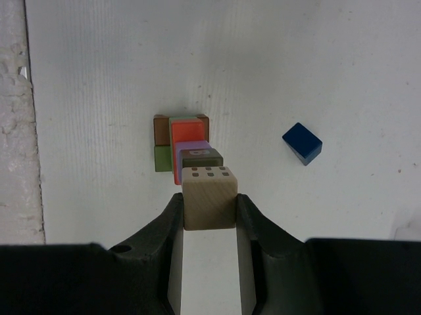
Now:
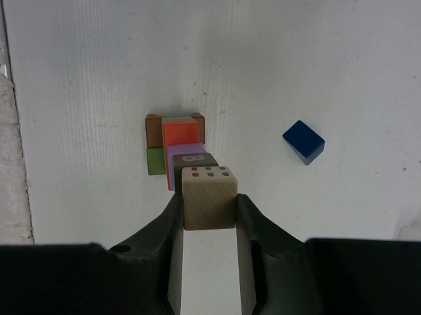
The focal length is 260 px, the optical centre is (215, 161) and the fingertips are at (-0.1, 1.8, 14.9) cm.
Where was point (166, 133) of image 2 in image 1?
[174, 131]
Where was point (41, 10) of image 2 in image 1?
[60, 18]
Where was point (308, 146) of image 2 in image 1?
[307, 147]
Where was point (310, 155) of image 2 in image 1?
[308, 155]
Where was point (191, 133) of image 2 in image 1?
[197, 132]
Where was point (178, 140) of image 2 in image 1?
[185, 137]
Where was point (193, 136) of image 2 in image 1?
[198, 135]
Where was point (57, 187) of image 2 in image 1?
[68, 182]
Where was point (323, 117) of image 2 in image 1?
[321, 120]
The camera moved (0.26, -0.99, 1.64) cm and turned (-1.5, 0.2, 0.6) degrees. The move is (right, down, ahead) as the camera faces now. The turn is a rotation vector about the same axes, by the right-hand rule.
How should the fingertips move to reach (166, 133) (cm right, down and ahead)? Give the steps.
Same point in image 1: (174, 131)
Lens distortion: small
With the camera's turn undone = (174, 131) rotated by (1.5, -0.2, -0.6) degrees = (173, 124)
Parallax in y = 124 − 133 = -9 px, too small to triangulate
Depth by eye ≈ 21.5 cm
Right of the camera = (x − centre x) × depth / focal length = (166 − 215) × 21.5 / 260 = -4.1 cm
Down from the camera = (y − centre y) × depth / focal length = (133 − 161) × 21.5 / 260 = -2.3 cm
Offset = (right, down, depth) − fingertips = (-4.1, -2.3, 21.5) − (-0.1, 1.8, 14.9) = (-4.0, -4.1, 6.6) cm
Between the fingers? no
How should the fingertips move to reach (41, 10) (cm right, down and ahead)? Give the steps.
Same point in image 1: (60, 18)
Lens distortion: small
With the camera's turn undone = (60, 18) rotated by (1.5, -0.2, -0.6) degrees = (55, 10)
Parallax in x = 55 − 41 = 14 px
Pixels from centre = 55 − 215 = -160 px
Depth = (focal length × move right − pixels from centre × move ahead) / parallax = (260 × 0.26 − (-160) × 1.64) / 14 = (67.6 − (-262.4)) / 14 = 330 / 14 = 23.6 cm
Right of the camera ≈ -16.1 cm
Down from the camera ≈ -13.9 cm
Offset = (right, down, depth) − fingertips = (-16.1, -13.9, 23.6) − (-0.1, 1.8, 14.9) = (-16.0, -15.7, 8.7) cm
Between the fingers? no
